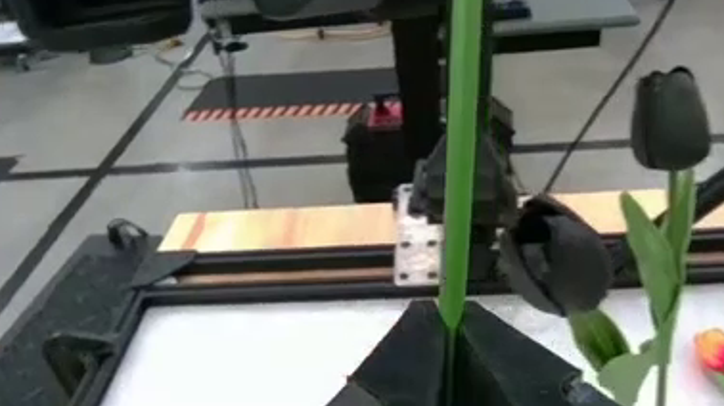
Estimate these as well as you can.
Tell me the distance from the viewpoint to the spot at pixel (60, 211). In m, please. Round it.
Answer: 2.59 m
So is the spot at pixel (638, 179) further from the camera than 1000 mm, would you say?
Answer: yes
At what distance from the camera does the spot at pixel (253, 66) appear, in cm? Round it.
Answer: 362 cm
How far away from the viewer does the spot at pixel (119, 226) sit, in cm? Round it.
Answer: 132 cm
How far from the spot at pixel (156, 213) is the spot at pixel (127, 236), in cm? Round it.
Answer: 123 cm
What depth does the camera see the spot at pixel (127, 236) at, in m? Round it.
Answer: 1.31 m
